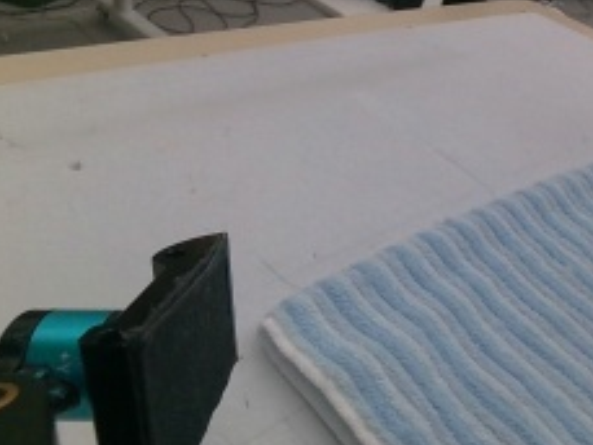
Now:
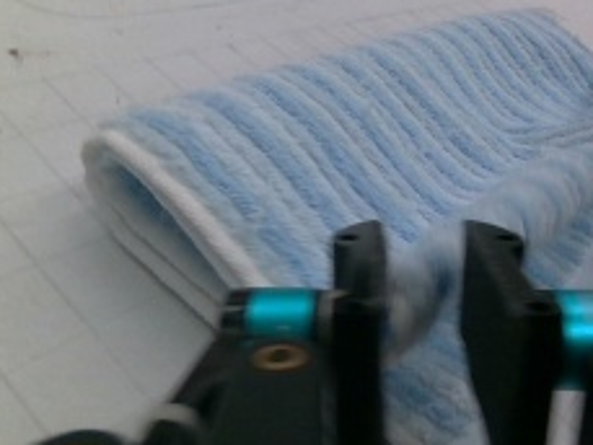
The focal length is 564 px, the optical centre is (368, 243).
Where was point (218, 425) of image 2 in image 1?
on the gripper
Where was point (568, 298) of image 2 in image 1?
on the gripper
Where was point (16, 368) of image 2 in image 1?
out of view
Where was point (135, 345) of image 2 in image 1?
out of view
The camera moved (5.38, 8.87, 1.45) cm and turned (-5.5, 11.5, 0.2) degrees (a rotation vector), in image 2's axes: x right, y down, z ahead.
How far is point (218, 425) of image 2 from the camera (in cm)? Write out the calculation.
Same point in image 1: it moves with the camera, so can't triangulate
Estimated depth: about 5.6 cm
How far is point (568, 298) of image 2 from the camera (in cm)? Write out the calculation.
Same point in image 1: it moves with the camera, so can't triangulate
Estimated depth: about 8.0 cm
